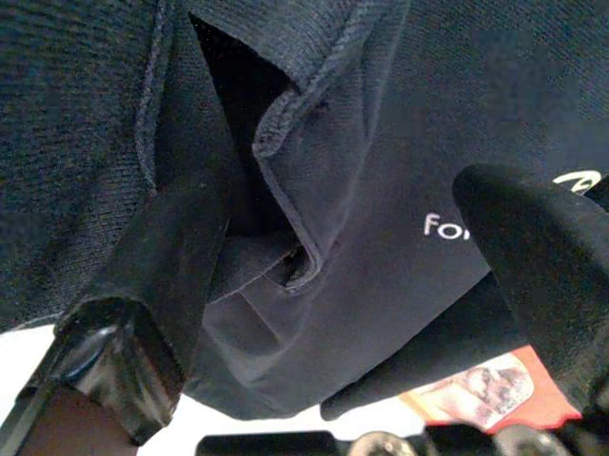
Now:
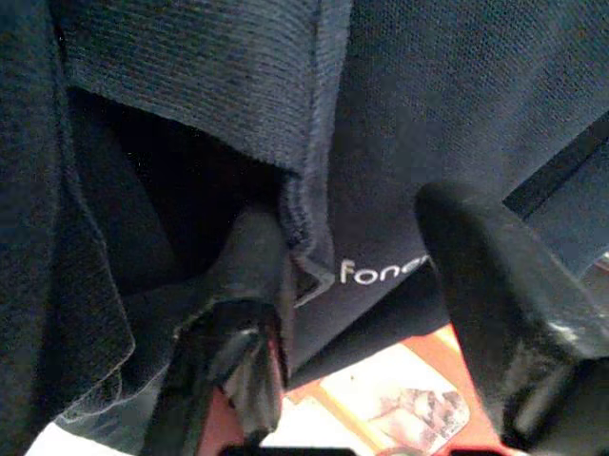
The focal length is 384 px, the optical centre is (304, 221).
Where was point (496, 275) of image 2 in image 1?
on the gripper
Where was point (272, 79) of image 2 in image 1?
moved
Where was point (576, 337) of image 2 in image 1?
out of view
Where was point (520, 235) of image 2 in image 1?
on the gripper
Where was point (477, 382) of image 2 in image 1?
on the gripper
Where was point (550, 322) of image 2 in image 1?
out of view
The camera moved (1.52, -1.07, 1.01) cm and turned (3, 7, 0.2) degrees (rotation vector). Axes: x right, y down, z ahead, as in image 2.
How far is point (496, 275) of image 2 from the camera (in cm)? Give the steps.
In image 1: it moves with the camera, so can't triangulate
Estimated depth ~ 6.2 cm
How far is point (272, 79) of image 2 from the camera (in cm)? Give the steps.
In image 1: it moved, so can't triangulate
Estimated depth ~ 6.5 cm
